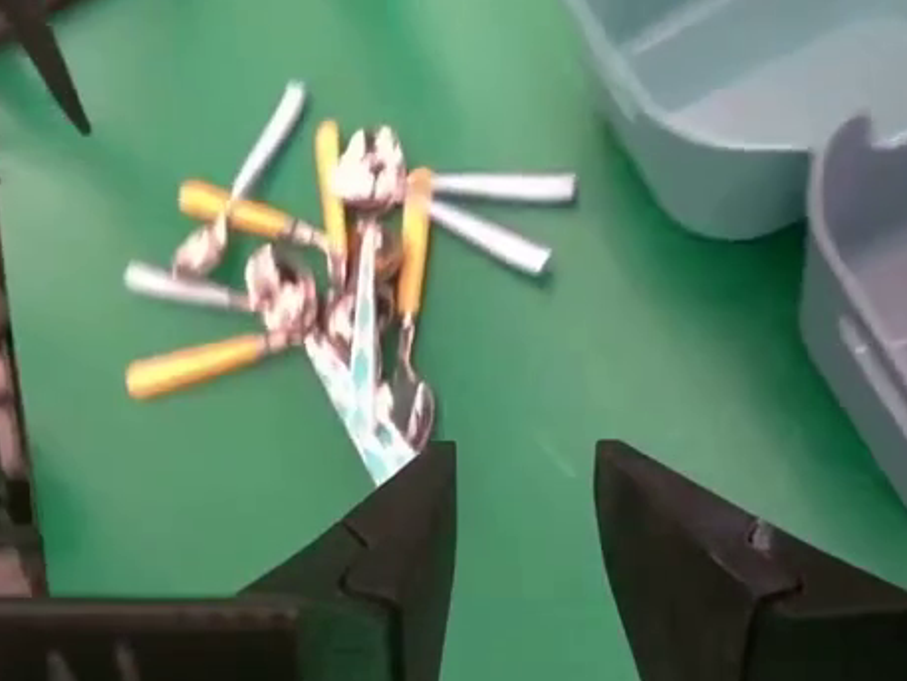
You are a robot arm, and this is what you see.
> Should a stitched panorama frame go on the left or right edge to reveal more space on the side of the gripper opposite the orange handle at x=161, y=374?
right
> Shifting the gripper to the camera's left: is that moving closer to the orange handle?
yes
